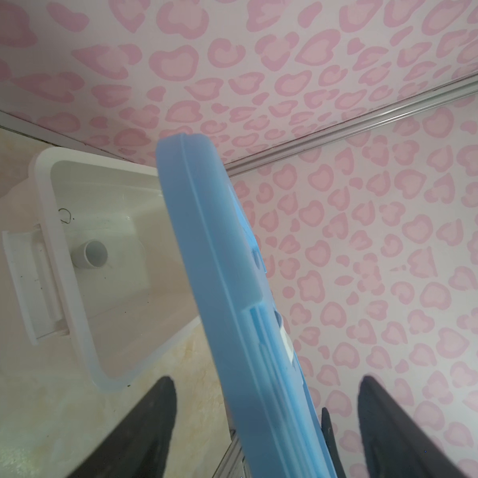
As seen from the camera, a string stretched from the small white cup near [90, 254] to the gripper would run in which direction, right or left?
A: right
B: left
A
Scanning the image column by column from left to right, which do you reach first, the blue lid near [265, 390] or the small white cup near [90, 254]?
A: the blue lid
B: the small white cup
B
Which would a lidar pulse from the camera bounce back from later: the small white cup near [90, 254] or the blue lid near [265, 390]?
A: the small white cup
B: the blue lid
A
